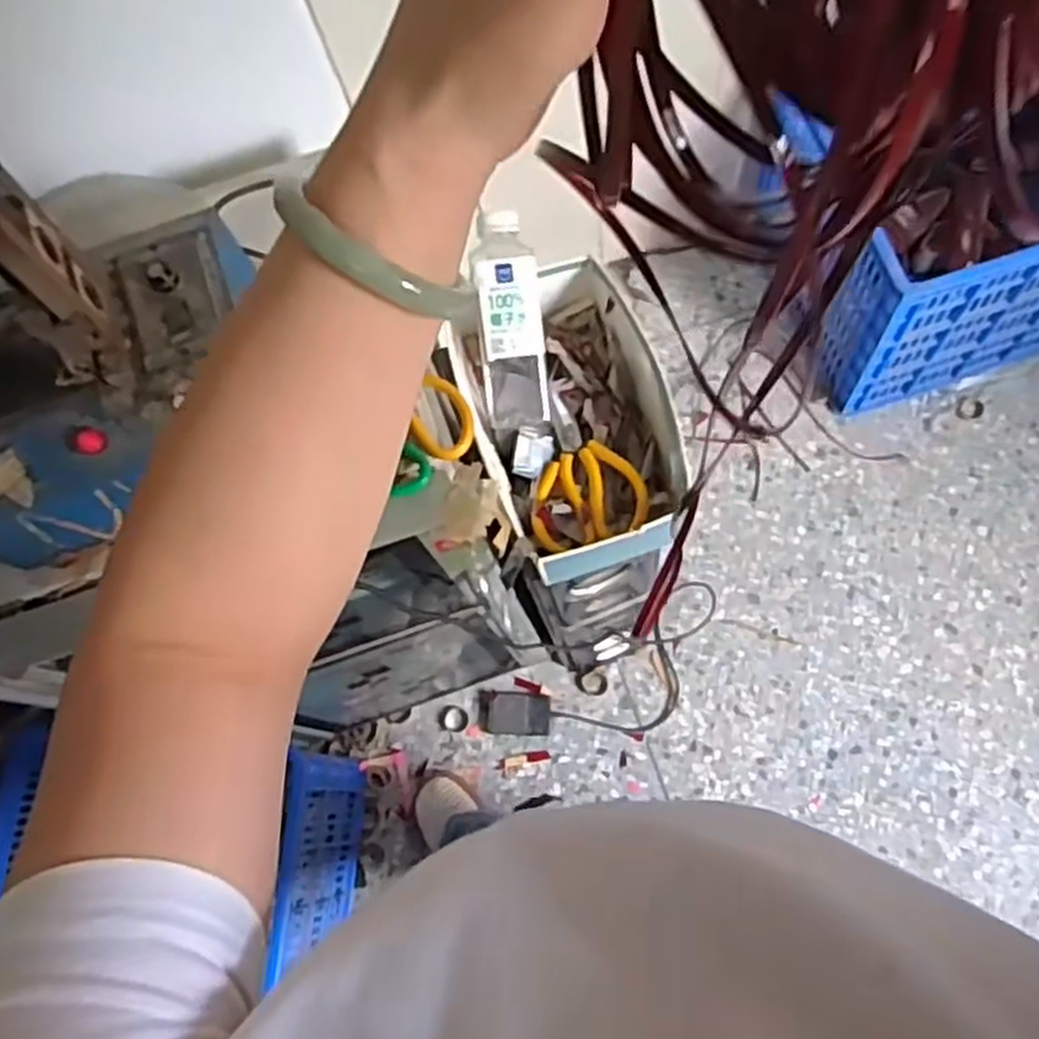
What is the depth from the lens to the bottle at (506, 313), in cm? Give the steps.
Edge pixels: (497, 211), (523, 429)
Physical size across the view ≈ 21.8 cm
Apparent size = √((523 - 497)² + (429 - 211)²) = 220 px
Focal length ≈ 870 px
Depth = focal length × physical size / apparent size = 870 × 21.8 / 220 = 86.2 cm
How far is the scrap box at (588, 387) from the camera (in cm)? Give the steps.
Edge pixels: (539, 277), (658, 564)
Physical size across the view ≈ 31.7 cm
Apparent size = √((658 - 539)² + (564 - 277)²) = 311 px
Depth = focal length × physical size / apparent size = 870 × 31.7 / 311 = 88.7 cm
